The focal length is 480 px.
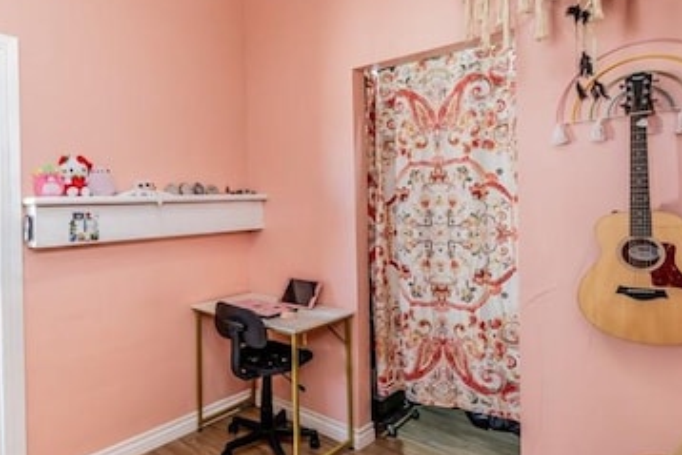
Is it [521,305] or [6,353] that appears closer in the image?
[6,353]

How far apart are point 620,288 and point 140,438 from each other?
7.70 feet

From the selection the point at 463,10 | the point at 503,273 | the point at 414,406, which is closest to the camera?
the point at 463,10

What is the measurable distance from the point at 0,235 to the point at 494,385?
8.61 feet

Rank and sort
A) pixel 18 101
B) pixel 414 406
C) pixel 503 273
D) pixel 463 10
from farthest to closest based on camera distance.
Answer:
pixel 414 406
pixel 503 273
pixel 463 10
pixel 18 101

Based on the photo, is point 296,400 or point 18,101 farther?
point 296,400

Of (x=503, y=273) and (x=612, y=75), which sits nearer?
(x=612, y=75)

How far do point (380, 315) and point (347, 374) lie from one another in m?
0.39

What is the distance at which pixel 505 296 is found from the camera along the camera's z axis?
2828mm

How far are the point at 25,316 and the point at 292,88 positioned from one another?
6.50 ft

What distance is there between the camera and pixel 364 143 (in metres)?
2.88

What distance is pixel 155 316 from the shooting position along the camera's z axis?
8.54 feet

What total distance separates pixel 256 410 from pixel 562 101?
8.15 feet

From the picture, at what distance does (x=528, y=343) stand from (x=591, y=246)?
50cm

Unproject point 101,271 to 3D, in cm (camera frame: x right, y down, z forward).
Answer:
(-124, 23, 230)

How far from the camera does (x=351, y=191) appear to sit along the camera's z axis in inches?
111

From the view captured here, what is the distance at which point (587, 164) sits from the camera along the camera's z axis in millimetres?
2218

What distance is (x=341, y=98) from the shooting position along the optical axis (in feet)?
9.20

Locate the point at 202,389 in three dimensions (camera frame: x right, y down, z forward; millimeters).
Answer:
(-876, 996, 2926)

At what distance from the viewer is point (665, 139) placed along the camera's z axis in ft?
6.81

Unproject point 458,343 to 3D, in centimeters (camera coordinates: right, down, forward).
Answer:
(60, 63, 295)

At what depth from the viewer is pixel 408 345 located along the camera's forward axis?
10.0 feet

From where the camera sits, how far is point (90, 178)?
2186 mm
